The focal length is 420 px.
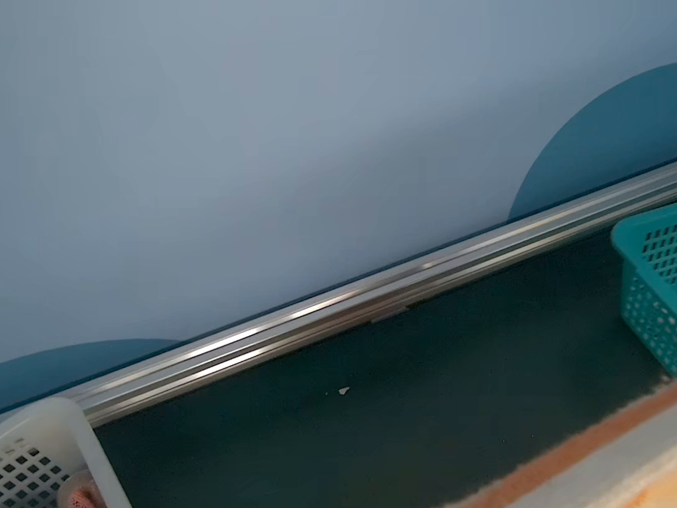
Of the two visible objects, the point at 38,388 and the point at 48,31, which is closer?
the point at 48,31

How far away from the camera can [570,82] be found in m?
0.408

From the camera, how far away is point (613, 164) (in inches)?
19.68

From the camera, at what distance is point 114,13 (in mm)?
279

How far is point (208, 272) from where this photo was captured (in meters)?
0.415

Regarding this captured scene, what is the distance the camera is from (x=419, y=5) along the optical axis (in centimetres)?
32.7

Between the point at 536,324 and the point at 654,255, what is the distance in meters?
0.139

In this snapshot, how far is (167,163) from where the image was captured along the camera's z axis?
341 millimetres

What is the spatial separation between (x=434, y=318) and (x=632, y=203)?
270mm

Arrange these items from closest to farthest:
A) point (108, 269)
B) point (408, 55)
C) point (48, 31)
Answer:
1. point (48, 31)
2. point (408, 55)
3. point (108, 269)

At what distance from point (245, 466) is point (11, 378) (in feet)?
0.762

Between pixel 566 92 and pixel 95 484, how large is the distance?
1.735 ft

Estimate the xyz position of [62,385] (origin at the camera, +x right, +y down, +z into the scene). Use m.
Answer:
(-0.277, 0.127, 0.435)

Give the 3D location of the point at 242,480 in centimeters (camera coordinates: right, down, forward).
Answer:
(-9.2, 20.7, 39.2)

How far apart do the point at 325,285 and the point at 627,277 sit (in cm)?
31.6

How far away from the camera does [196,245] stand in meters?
0.393

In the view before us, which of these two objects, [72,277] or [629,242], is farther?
[629,242]

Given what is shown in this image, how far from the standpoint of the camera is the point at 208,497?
38.6 centimetres

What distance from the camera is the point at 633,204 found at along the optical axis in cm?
48.6

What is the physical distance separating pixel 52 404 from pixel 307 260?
252 mm

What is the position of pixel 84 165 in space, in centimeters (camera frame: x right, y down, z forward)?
(-17.9, -5.6, 32.5)

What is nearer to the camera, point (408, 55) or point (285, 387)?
point (408, 55)

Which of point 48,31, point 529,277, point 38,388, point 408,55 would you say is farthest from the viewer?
point 529,277
